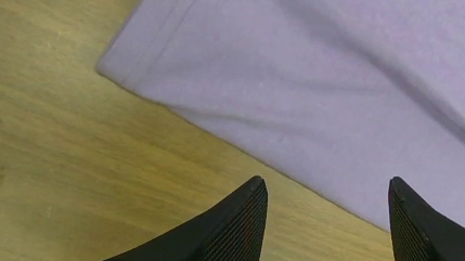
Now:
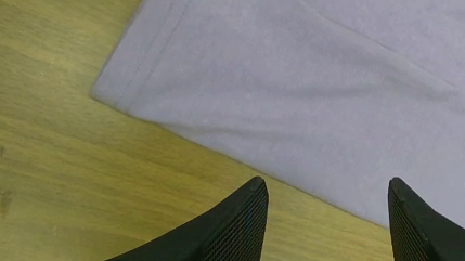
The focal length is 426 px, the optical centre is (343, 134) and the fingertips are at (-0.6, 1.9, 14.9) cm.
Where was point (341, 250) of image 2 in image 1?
[344, 252]
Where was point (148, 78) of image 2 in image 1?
[159, 56]
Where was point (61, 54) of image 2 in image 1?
[69, 25]
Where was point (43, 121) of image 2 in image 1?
[45, 95]
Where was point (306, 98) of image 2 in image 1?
[319, 91]
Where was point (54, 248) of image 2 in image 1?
[47, 230]
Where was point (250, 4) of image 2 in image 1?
out of view
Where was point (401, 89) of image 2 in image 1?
[415, 91]
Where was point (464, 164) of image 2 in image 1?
out of view
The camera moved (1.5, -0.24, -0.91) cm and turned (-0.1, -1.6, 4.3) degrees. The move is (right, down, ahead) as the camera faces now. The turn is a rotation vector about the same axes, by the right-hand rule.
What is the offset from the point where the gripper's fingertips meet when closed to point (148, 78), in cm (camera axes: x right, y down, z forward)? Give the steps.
Match in image 1: (159, 56)
Lens distortion: small
With the camera's turn undone = (159, 56) rotated by (0.1, 1.6, -4.3) degrees = (168, 70)
Shift in x = 168 − 148 = 20 px
Pixels from centre = 168 − 343 = -175 px
Depth = (focal length × move right − pixels from centre × move ahead) / shift = (426 × 1.5 − (-175) × (-0.91)) / 20 = (639 − 159.25) / 20 = 479.75 / 20 = 24.0 cm
Right of the camera = (x − centre x) × depth / focal length = (148 − 343) × 24.0 / 426 = -11.0 cm
Down from the camera = (y − centre y) × depth / focal length = (78 − 134) × 24.0 / 426 = -3.2 cm
From the fingertips = (right, down, depth) − fingertips = (-11.0, -3.2, 24.0) − (-0.6, 1.9, 14.9) = (-10.4, -5.1, 9.1) cm
Between the fingers? no
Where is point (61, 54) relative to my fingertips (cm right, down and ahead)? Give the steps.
Match in image 1: (69, 25)
Lens distortion: small, but the point shifts too little to triangulate reliably
Depth by eye ≈ 21.7 cm
Right of the camera ≈ -14.6 cm
Down from the camera ≈ -4.1 cm
From the fingertips = (right, down, depth) − fingertips = (-14.6, -4.1, 21.7) − (-0.6, 1.9, 14.9) = (-14.0, -6.0, 6.8) cm
Between the fingers? no
